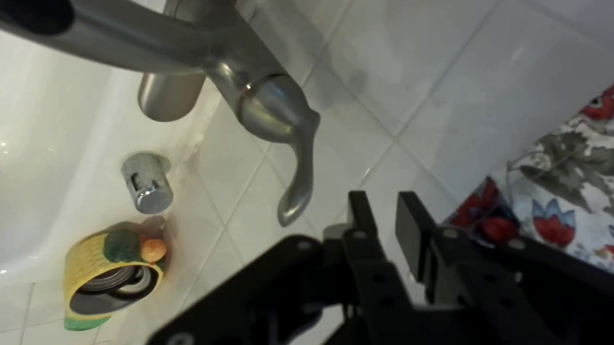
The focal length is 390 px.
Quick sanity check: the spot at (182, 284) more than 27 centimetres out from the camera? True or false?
true
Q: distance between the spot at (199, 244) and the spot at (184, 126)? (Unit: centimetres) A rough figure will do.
About 15 centimetres.
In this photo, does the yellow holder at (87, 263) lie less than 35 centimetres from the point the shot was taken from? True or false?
false
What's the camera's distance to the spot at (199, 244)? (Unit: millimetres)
Maybe 500 millimetres.
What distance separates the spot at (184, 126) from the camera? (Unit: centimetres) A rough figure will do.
48 centimetres or so.
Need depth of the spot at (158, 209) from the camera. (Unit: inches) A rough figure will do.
It's about 18 inches away.
